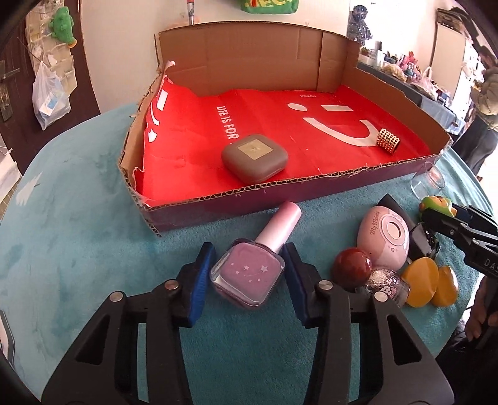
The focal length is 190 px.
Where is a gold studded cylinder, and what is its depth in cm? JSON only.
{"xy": [387, 141], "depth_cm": 19.5}
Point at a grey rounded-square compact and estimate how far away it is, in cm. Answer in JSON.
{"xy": [254, 158], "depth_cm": 15.4}
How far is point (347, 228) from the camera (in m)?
0.136
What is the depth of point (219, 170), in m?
0.168
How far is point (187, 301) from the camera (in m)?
0.071
